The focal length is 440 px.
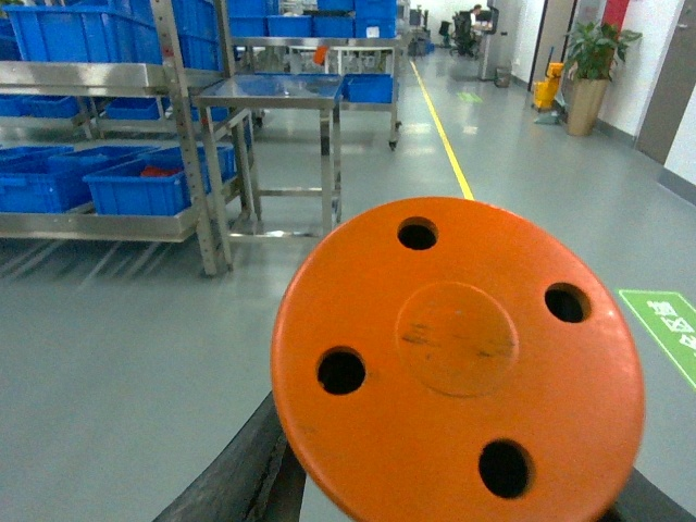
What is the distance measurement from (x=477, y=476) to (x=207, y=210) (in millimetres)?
1939

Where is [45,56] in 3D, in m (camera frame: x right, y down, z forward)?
(-1.020, -0.706, 1.427)

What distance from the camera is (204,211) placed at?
1845 millimetres

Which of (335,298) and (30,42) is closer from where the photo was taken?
(335,298)

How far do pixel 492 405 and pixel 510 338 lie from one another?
1.3 cm

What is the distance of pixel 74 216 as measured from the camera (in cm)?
172.1

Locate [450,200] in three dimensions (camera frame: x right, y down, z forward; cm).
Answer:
(1.8, -1.4, 8.5)

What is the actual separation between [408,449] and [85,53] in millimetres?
1774

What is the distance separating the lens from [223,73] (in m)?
2.145

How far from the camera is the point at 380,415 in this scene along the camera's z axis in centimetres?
7.5

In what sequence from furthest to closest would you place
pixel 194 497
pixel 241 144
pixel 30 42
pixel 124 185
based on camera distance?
pixel 241 144 → pixel 124 185 → pixel 30 42 → pixel 194 497

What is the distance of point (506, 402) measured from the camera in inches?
2.97

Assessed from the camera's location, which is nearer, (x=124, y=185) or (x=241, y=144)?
(x=124, y=185)

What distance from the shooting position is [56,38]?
140.1 centimetres

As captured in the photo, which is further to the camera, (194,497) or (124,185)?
(124,185)

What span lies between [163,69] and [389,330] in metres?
1.760

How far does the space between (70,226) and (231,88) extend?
0.858 m

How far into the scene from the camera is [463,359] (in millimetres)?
78

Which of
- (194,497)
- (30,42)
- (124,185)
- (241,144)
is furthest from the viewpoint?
(241,144)

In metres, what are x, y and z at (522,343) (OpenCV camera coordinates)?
(0.030, 0.013, 0.080)

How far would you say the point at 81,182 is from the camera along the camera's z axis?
1867 mm

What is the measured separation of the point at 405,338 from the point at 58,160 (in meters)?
2.528

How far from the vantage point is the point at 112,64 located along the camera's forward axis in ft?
4.634
